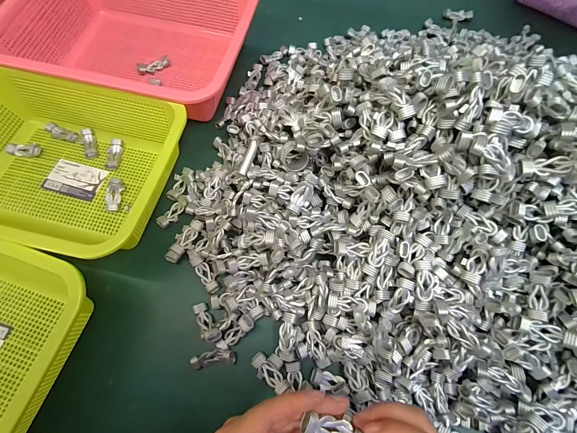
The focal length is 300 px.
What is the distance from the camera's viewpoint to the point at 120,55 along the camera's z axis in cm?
44.8

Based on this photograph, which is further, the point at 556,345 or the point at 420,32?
the point at 420,32

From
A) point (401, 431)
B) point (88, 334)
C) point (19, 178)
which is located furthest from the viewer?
point (19, 178)

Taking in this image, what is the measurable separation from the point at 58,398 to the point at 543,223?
476mm

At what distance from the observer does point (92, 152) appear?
37.9cm

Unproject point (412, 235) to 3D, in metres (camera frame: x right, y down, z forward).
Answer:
(0.122, 0.019, 0.291)

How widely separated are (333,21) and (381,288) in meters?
0.419

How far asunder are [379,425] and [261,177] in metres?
0.234

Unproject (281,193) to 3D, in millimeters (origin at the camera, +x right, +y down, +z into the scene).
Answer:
(-7, -23, 297)

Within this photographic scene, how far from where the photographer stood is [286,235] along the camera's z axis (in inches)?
11.64

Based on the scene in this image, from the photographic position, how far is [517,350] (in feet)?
0.835

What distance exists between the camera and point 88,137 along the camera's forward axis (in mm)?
383

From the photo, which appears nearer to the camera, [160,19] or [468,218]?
[468,218]

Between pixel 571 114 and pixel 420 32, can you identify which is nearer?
pixel 571 114

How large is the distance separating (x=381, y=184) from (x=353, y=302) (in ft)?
0.375

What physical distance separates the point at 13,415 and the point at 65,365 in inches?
2.88

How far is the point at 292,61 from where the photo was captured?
0.408 metres

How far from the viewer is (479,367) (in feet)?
0.884

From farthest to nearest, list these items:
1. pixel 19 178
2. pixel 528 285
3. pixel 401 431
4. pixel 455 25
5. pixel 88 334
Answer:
1. pixel 455 25
2. pixel 19 178
3. pixel 88 334
4. pixel 528 285
5. pixel 401 431

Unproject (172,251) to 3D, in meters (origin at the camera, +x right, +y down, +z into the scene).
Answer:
(-0.127, 0.039, 0.325)

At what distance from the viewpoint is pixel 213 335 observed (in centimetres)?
29.0

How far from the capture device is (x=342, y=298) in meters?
0.282

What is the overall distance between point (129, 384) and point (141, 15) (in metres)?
0.512
